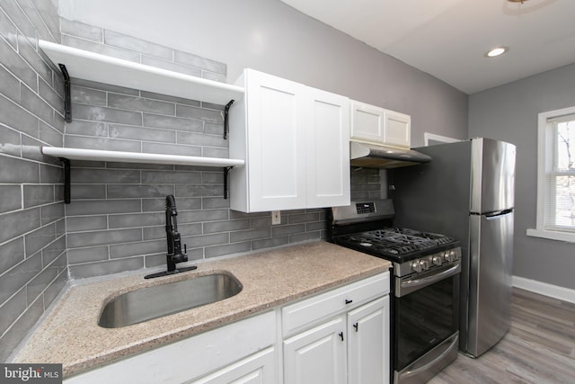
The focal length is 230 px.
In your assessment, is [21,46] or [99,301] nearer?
[21,46]

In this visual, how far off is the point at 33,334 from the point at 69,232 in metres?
0.50

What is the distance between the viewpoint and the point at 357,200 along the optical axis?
81.2 inches

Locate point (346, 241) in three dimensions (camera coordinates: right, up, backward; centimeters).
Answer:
(47, -39, -180)

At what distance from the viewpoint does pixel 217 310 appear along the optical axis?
88cm

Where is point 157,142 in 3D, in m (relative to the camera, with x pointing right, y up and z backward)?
(-0.73, 0.28, -1.28)

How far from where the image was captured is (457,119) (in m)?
3.23

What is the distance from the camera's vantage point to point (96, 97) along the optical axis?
1.14 m

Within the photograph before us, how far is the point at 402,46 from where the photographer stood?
2.25 meters

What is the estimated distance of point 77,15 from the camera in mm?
1106

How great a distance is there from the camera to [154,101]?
128 centimetres

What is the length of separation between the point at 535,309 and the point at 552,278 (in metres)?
0.60

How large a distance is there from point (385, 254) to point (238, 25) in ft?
5.91

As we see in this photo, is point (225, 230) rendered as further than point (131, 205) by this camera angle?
Yes

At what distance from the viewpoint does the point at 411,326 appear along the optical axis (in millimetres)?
1469

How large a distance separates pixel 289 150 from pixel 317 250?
76 centimetres

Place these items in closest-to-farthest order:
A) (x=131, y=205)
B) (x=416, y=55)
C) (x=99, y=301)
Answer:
(x=99, y=301) < (x=131, y=205) < (x=416, y=55)

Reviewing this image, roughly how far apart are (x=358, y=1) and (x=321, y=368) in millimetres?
2408

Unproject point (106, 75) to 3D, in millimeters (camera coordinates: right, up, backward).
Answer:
(-861, 551, -1080)

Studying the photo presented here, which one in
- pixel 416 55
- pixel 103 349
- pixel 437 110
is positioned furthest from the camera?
pixel 437 110

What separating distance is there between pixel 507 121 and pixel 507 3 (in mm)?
1918

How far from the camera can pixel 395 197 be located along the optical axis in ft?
7.73

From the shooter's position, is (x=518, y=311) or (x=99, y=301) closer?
(x=99, y=301)
